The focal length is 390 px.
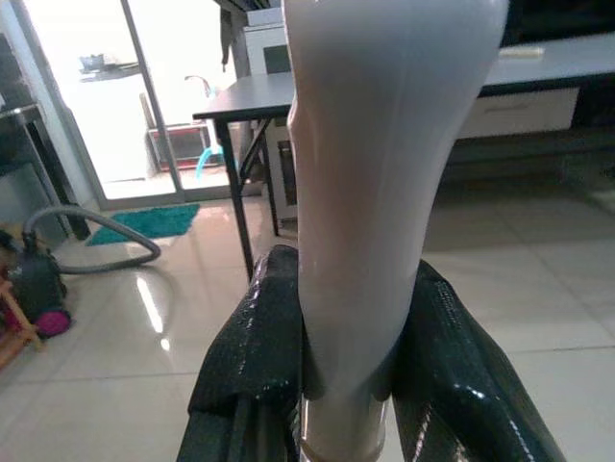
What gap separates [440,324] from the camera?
6.4 cm

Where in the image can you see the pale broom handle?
[384, 145]

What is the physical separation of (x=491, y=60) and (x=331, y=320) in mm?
46

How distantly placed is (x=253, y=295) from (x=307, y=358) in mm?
15

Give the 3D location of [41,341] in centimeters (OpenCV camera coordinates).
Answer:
(-80.1, 32.7, 116.1)

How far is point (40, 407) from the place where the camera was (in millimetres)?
963

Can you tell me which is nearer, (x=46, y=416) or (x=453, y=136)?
(x=453, y=136)

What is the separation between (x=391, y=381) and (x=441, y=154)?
4.3 cm

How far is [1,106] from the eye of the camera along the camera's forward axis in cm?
131.3

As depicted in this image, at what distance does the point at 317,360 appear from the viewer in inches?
2.67

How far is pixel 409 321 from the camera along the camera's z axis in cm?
6.7

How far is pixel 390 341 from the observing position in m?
0.065

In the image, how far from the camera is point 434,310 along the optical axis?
0.066 metres

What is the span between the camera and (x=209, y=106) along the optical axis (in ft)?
3.041

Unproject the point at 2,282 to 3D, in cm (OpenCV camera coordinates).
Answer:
(-81.9, 13.5, 103.4)

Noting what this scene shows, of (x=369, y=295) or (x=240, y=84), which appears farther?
(x=240, y=84)

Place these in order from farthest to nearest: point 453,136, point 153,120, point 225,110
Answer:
point 153,120 → point 225,110 → point 453,136
